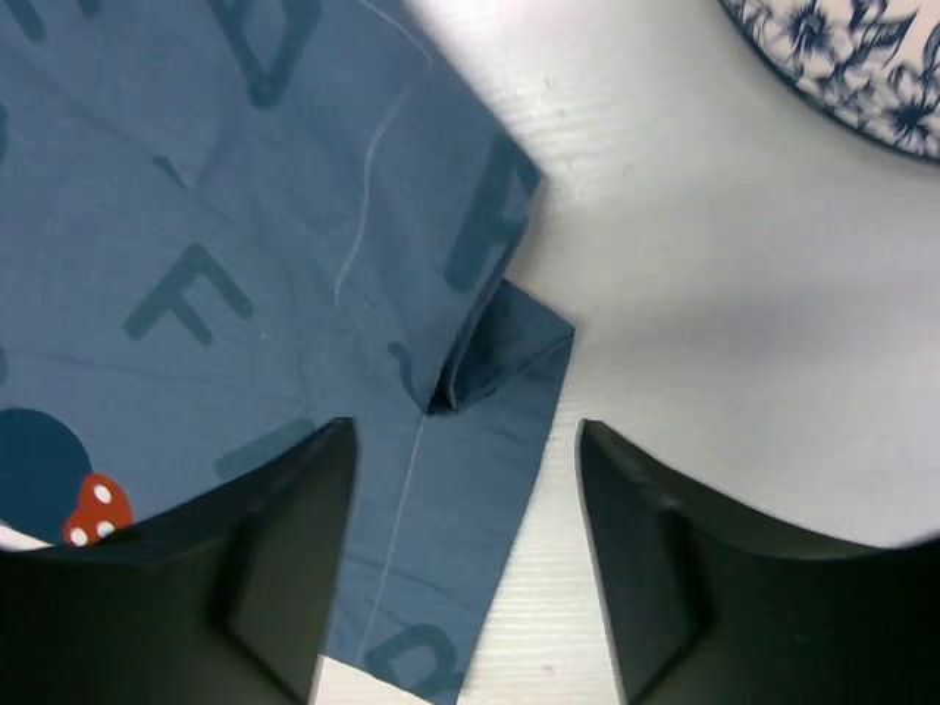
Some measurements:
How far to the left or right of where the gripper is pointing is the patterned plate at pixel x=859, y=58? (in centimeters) 11.5 right
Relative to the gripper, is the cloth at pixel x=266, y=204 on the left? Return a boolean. true
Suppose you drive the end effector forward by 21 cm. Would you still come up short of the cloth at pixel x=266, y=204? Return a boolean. false
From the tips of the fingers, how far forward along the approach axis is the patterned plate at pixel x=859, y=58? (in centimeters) 9.4
